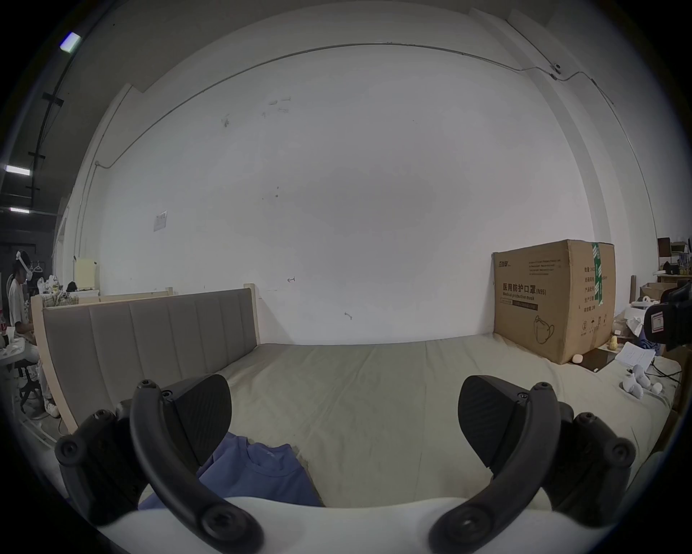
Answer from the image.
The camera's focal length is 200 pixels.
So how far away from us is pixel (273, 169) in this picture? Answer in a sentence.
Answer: Relative to the camera, pixel (273, 169) sits at a depth of 1206 mm.
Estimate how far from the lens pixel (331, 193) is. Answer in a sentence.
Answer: The image puts pixel (331, 193) at a depth of 1164 mm.
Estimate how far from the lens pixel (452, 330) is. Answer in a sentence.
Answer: The distance between the lens and pixel (452, 330) is 1091 mm.
